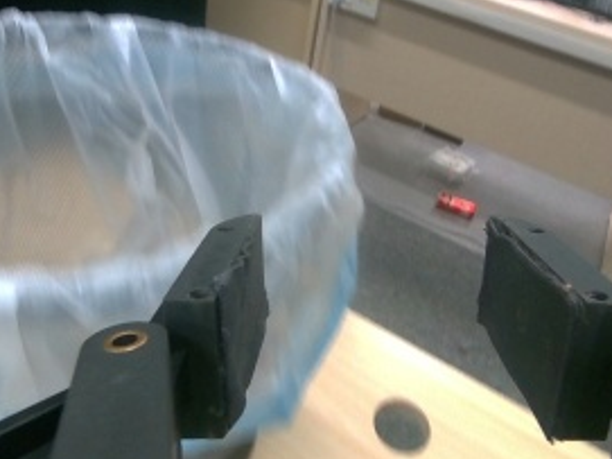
Operator: Find the distance between the desk at 337,444 and the camera. It may not be in the frame, in which case answer 'NOT_FOUND'.
Robot: About 0.40 m
